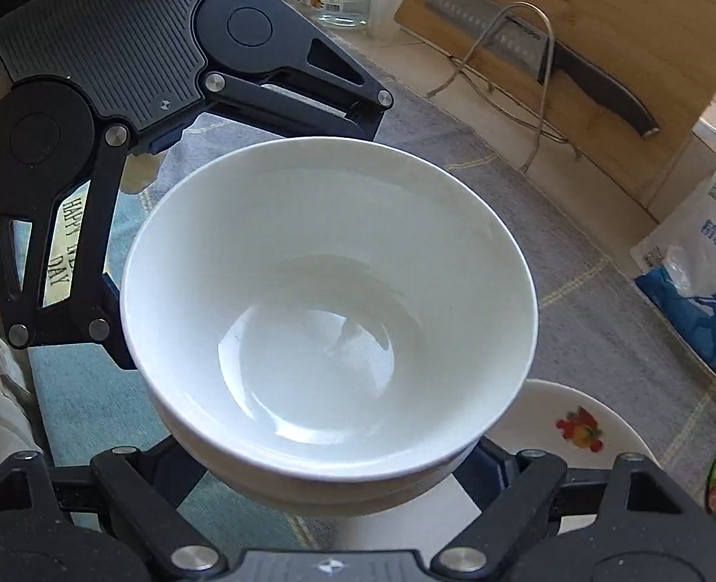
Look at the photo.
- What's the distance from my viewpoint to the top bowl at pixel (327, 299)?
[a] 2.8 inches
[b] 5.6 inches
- b
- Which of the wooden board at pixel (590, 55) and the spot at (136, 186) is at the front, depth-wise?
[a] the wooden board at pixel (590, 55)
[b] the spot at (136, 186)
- b
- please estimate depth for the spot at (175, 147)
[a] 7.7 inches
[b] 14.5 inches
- b
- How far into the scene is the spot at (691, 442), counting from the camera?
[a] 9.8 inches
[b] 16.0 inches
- a
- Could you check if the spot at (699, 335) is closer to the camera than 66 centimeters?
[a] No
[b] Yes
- b
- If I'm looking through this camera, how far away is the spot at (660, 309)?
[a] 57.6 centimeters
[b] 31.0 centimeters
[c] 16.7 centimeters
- b
